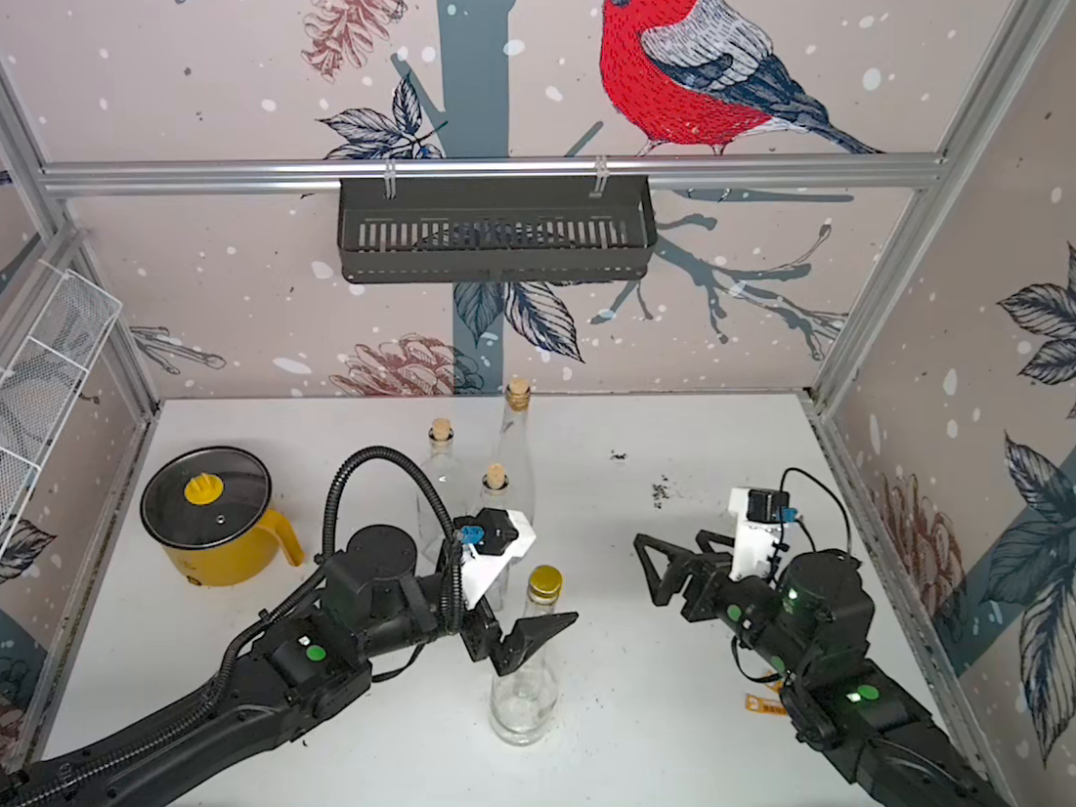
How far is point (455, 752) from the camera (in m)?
0.863
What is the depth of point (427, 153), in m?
0.958
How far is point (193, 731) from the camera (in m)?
0.486
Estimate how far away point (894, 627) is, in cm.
96.5
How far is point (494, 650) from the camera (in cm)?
64.7
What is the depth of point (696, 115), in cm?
91.9
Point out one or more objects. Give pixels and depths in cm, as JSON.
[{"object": "black hanging wire shelf", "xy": [386, 236], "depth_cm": 94.9}, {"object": "yellow pot with glass lid", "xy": [213, 524], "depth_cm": 92.1}]
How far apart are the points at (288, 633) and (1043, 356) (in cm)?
83.8
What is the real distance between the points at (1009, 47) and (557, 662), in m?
0.877
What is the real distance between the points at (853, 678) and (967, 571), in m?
0.450
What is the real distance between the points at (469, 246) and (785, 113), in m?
0.449
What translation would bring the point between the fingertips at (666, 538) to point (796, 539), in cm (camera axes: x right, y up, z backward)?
8.6, 1.3, 12.2
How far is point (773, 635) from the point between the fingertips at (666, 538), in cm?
16.8
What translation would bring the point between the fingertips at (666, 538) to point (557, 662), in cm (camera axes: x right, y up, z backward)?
-11.7, -14.6, -2.6
